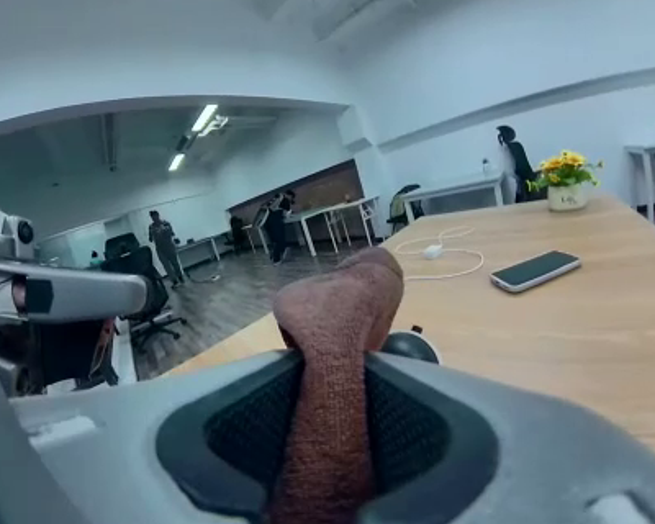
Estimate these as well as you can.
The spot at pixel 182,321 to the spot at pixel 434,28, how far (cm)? Straight line: 460.4 cm.
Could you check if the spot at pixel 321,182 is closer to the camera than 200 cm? No
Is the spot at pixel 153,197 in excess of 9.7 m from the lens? No
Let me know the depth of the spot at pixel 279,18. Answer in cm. Roughly 203.9 cm.
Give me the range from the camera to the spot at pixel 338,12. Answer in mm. 2205 mm.
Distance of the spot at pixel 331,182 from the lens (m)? The spot at pixel 331,182 sits about 4.142 m away.
